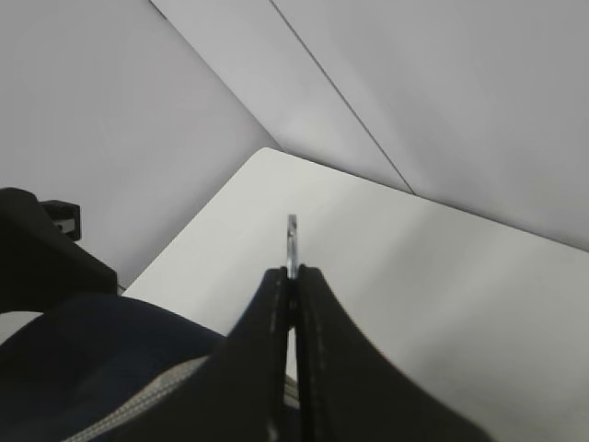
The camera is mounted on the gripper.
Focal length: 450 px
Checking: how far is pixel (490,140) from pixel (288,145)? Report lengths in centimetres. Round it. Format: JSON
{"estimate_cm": 49}

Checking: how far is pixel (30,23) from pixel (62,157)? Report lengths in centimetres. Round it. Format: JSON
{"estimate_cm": 19}

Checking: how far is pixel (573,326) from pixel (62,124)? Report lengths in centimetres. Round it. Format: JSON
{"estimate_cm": 69}

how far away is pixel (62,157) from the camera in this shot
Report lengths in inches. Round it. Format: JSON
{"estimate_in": 28}

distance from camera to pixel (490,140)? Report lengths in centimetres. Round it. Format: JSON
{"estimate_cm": 26}

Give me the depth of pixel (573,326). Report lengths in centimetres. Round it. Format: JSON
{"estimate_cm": 25}

